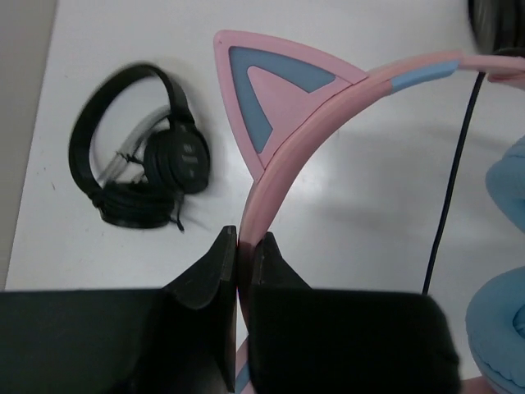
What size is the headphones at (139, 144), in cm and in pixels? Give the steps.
True span ~ 16.9 cm
Endpoints: (136, 227), (143, 63)
Span in pixels = sqrt((143 - 136)**2 + (227 - 63)**2) = 164 px
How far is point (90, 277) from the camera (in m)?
0.388
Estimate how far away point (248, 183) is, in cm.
33.3
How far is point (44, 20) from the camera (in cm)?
38.5
